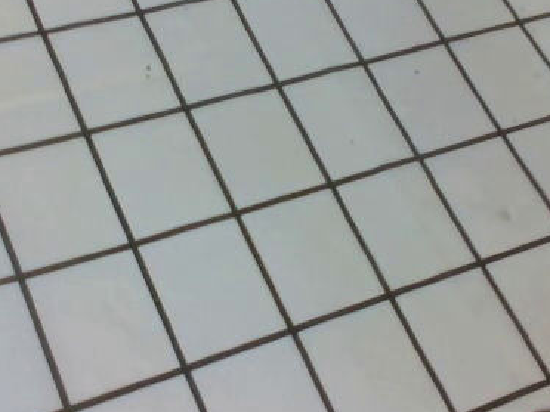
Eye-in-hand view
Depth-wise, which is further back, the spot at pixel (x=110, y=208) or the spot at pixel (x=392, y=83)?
The spot at pixel (x=392, y=83).
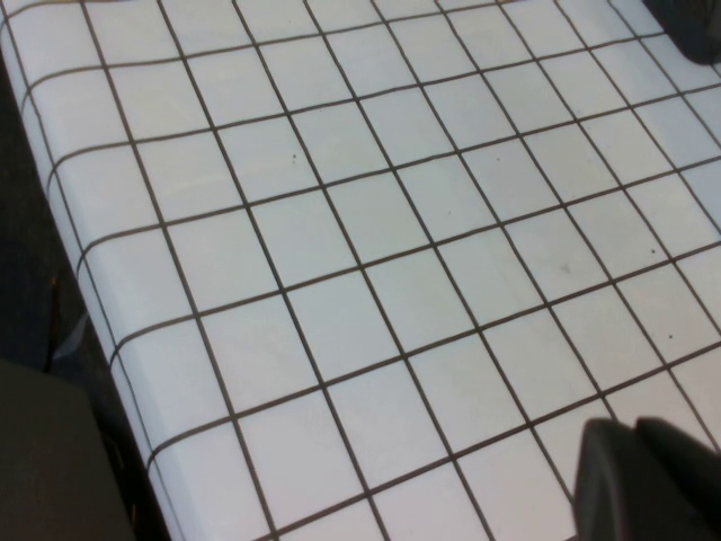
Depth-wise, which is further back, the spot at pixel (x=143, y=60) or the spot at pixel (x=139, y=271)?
The spot at pixel (x=143, y=60).
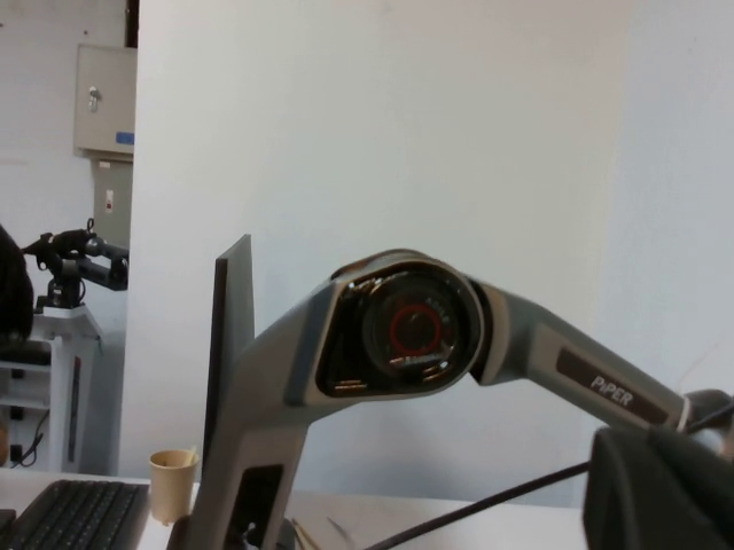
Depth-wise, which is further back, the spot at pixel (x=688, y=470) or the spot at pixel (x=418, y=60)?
The spot at pixel (x=418, y=60).
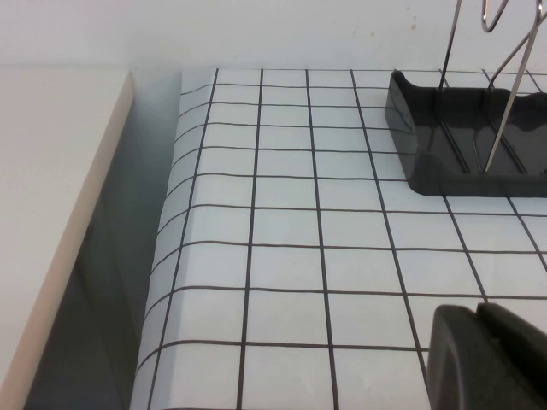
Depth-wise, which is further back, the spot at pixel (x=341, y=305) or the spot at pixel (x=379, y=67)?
The spot at pixel (x=379, y=67).
